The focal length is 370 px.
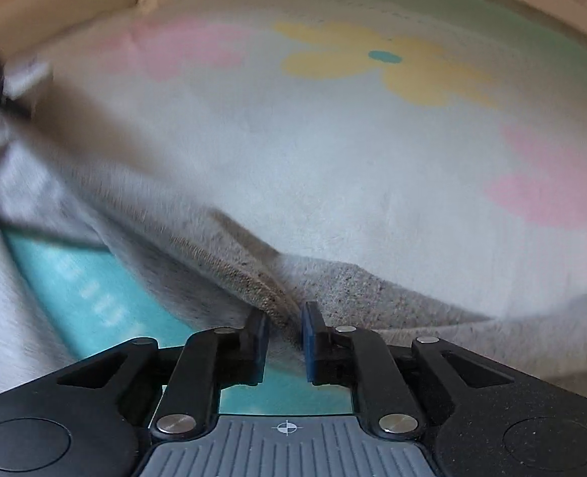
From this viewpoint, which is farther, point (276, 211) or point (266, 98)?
point (266, 98)

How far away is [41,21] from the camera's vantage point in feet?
1.623

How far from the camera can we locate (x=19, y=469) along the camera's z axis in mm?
38

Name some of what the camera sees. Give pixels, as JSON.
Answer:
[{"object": "pants", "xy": [391, 299]}]

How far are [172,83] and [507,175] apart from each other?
0.405 m

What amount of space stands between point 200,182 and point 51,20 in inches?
21.93

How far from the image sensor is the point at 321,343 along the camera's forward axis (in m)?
0.099

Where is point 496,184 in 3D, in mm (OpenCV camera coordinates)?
(199, -52, 327)

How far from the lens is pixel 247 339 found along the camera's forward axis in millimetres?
99

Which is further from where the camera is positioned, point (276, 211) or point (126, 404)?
point (276, 211)

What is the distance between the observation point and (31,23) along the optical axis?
0.481 meters

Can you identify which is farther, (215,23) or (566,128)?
(215,23)

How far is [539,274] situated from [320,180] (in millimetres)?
204

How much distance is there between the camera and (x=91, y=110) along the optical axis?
0.388m

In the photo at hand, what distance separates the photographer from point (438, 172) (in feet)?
1.096

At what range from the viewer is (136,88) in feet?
1.381

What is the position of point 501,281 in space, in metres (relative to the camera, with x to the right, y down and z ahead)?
(0.156, 0.033, 0.250)

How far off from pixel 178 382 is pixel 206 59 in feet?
1.634
